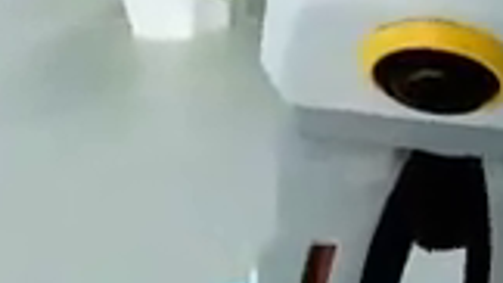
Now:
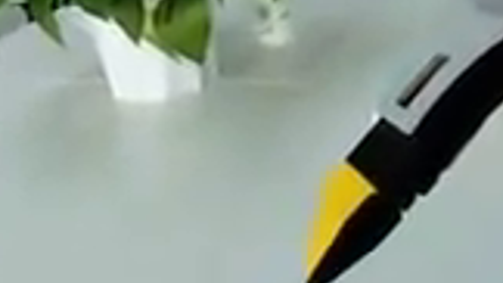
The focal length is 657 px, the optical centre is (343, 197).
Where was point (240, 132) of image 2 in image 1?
hidden
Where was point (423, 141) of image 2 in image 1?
moved
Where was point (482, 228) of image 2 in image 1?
out of view
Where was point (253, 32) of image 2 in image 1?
out of view
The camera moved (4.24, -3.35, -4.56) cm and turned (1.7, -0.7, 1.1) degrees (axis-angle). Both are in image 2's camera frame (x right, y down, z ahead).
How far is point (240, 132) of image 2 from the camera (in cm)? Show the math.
Match in image 1: hidden, so can't triangulate
Depth by eye ≈ 61.4 cm
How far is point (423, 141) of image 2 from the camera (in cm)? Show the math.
Match in image 1: it moved, so can't triangulate
Depth by eye ≈ 23.1 cm
